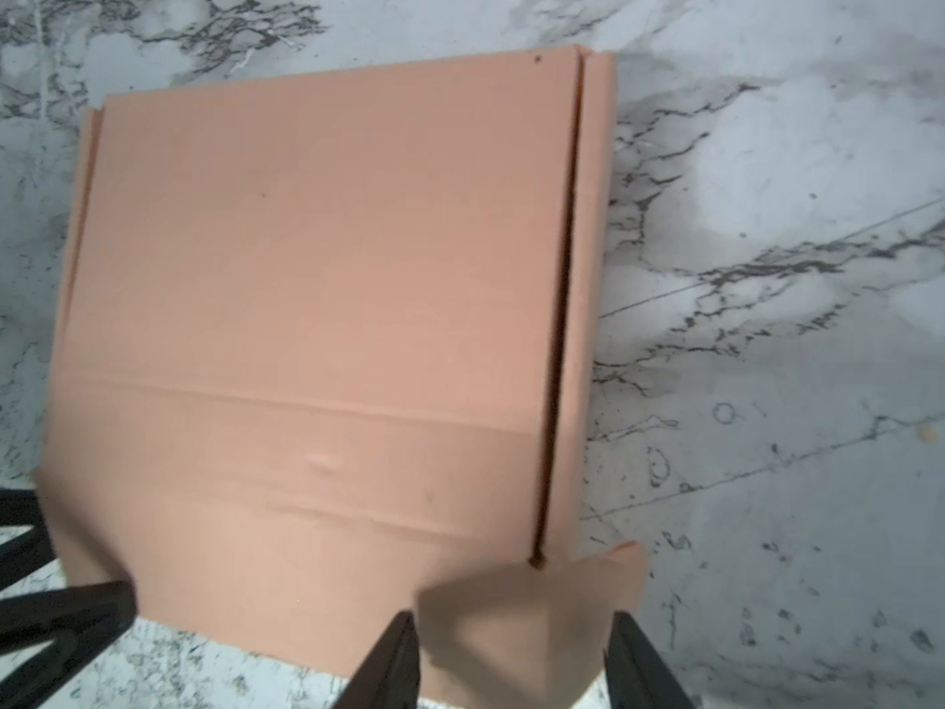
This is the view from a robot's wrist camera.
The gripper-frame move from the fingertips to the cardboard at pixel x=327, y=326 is 2 in to the left, 2 in up and 1 in forward.
